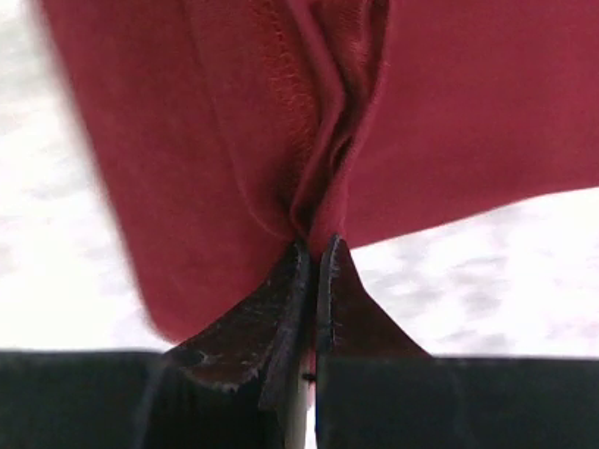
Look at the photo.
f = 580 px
<question>What's the distance to pixel column 373, row 172 from the camera position?
1) 9 inches 2) 34 inches 3) 17 inches 4) 4 inches</question>
<answer>1</answer>
<question>Estimate the distance from the camera to pixel column 68, row 56.
1) 2 inches 2) 4 inches 3) 7 inches</question>
<answer>3</answer>
<question>How much distance separates the camera from pixel column 156, row 263?
1) 9 inches 2) 26 inches 3) 13 inches 4) 18 inches</question>
<answer>1</answer>
<question>What's the depth to pixel column 419, row 5?
1) 4 inches 2) 14 inches 3) 8 inches</question>
<answer>3</answer>
<question>So how far away from us is pixel column 173, row 135 in this picture?
1) 8 inches 2) 16 inches 3) 5 inches 4) 11 inches</question>
<answer>1</answer>
<question>Measure the straight-line distance from pixel column 156, row 263 to pixel column 173, row 135.
1) 4 inches 2) 2 inches 3) 7 inches 4) 1 inch</question>
<answer>2</answer>
